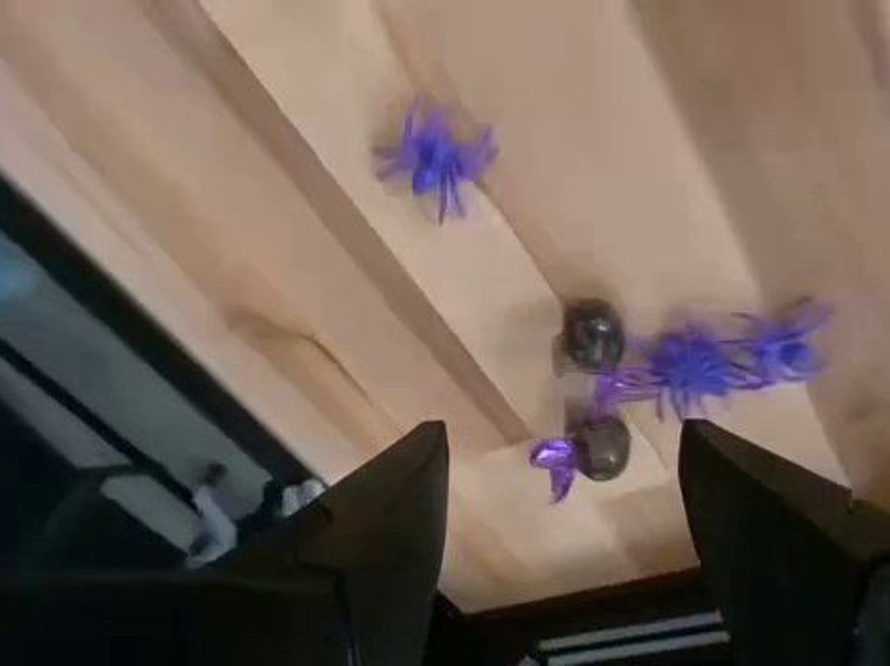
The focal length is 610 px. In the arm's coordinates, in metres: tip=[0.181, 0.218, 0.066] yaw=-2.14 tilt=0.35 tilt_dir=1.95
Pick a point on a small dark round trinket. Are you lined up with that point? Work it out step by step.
Small dark round trinket: at (593, 332)
Spot straight below the gripper: (612, 247)
Gap right in the picture ≈ -0.003 m
Gap up in the picture ≈ -0.025 m
Picture right, in the arm's axes = (cos(yaw), sin(yaw)) = (cos(-2.14), sin(-2.14)) = (-0.539, -0.842)
Picture up, in the arm's axes = (-sin(yaw), cos(yaw)) = (0.842, -0.539)
Move = gap right · picture right + gap up · picture up = -0.003 · (-0.539, -0.842) + (-0.025) · (0.842, -0.539) = (-0.019, 0.016) m
Goal = tip + move = (0.181, 0.218) + (-0.019, 0.016) = (0.162, 0.234) m
Distance to move = √((-0.019)² + 0.016²) = 0.025 m
Lined up (within 0.02 m)? 0.025 ≥ 0.02, so no
